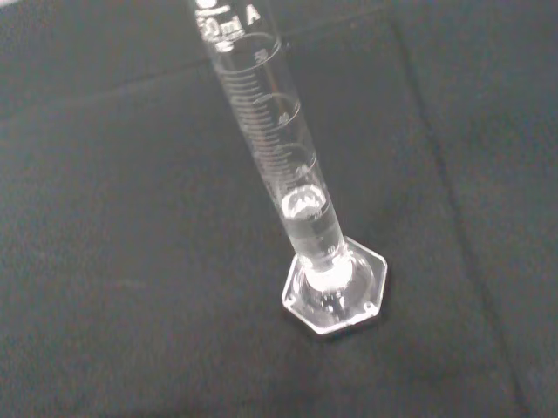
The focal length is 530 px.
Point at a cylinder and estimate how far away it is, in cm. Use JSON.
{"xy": [239, 34], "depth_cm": 18.8}
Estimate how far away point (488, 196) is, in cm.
32.4
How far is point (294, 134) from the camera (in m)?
0.224
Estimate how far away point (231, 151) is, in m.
0.428
